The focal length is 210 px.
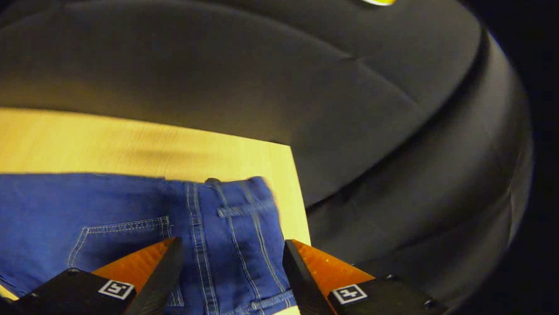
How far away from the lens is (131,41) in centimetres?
14.5

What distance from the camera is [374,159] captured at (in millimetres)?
430

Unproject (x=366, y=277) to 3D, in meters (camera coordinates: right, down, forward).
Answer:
(0.055, 0.074, 0.088)

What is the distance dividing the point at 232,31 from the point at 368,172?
1.471 feet

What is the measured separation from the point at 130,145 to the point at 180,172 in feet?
0.324

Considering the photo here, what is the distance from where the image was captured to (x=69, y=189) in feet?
0.494

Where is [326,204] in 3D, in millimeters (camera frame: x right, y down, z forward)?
(147, 157, 577)

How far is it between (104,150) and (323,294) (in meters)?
0.332

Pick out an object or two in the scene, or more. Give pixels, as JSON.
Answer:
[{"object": "waist", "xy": [239, 256]}, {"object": "back pocket", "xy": [119, 243]}]

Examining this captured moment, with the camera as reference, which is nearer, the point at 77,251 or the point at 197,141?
the point at 77,251

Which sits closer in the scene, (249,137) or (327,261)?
(327,261)

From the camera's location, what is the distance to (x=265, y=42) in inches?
7.39

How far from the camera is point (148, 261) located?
87 mm

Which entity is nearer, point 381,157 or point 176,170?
point 176,170

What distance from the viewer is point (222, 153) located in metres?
0.320

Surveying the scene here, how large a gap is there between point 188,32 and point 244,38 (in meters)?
0.061

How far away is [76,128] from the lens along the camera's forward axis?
0.675 ft

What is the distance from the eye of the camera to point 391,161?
42.7cm
